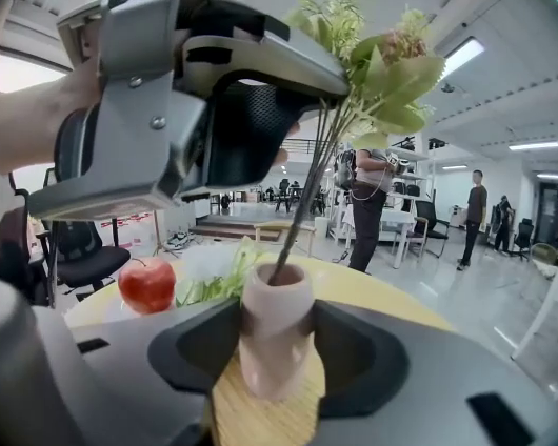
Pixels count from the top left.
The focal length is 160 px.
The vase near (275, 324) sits 6.3 cm from the camera.
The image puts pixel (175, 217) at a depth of 245.4 cm.
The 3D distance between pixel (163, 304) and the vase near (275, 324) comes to 19.0 cm.
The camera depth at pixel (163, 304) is 16.6 cm.
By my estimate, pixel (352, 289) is 27.5 cm from the camera.
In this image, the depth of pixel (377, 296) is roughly 25.3 cm.
